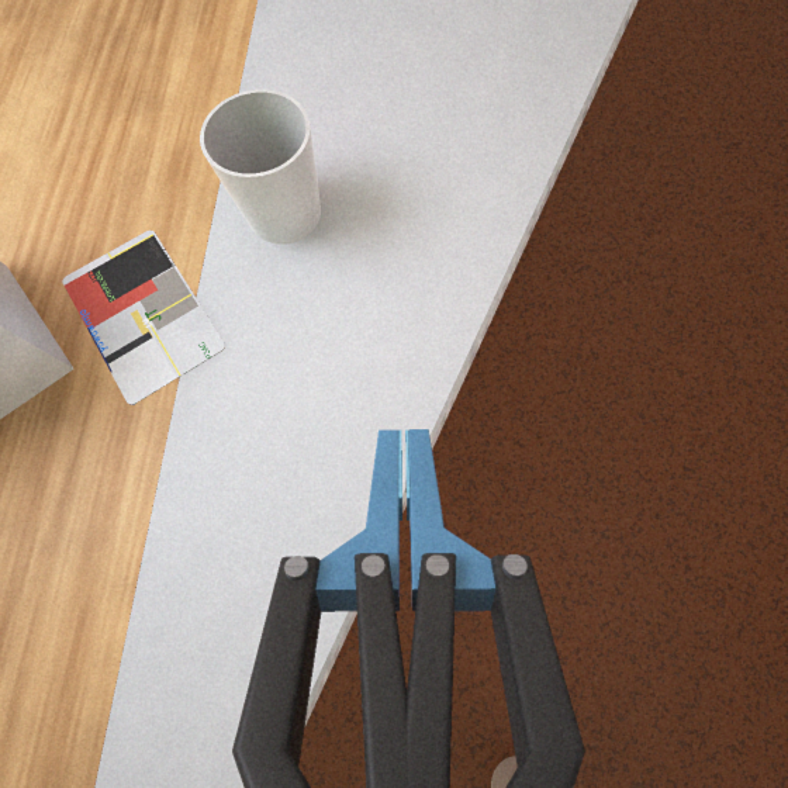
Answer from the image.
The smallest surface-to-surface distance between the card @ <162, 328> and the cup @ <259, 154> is 4 cm.
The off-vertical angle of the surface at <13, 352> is 0°.
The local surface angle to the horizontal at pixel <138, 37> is 0°.
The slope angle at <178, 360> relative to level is 0°.
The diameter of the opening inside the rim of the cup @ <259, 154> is 5 cm.
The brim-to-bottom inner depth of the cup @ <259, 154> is 5 cm.
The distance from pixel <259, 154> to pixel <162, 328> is 10 cm.
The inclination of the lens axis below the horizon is 71°.
